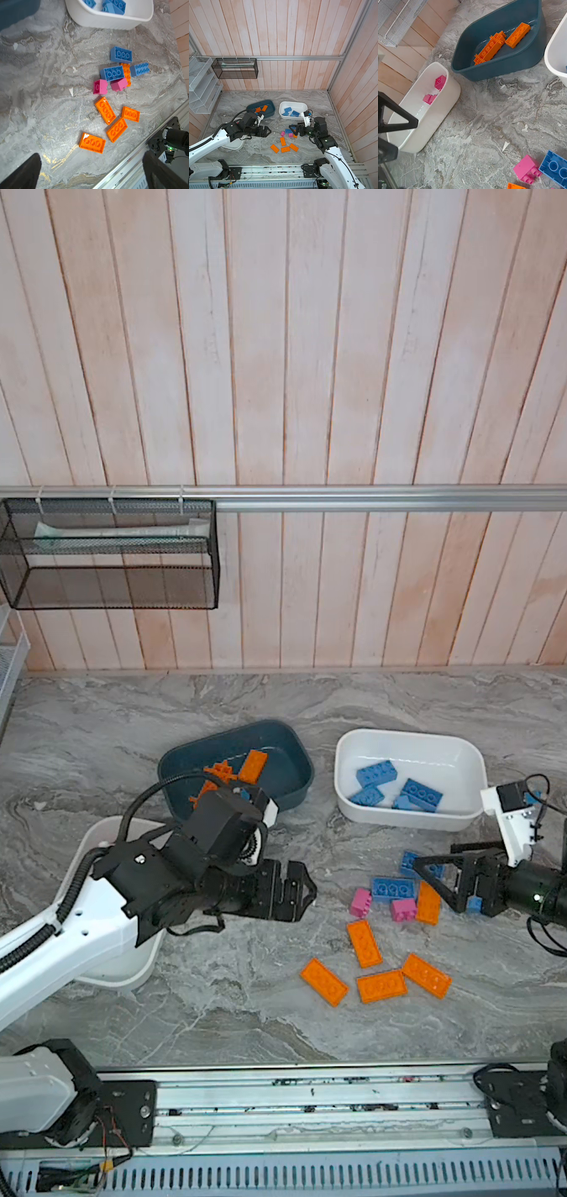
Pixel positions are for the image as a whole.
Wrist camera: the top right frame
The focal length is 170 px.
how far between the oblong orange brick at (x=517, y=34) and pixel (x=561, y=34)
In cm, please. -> 15.5
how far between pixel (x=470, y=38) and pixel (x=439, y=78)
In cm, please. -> 15.3
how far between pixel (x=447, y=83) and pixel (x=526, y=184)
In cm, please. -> 28.2
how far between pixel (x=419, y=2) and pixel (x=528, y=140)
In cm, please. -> 64.7
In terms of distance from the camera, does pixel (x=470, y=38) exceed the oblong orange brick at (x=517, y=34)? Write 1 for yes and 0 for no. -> 1
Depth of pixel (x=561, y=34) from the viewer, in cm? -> 28.3
